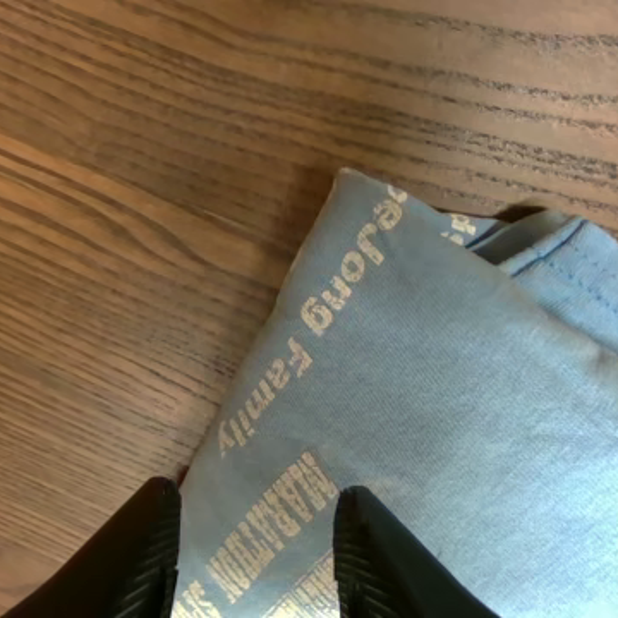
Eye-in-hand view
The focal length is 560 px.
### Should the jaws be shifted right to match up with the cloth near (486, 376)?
yes

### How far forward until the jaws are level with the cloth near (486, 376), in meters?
That'd be 0.053 m.

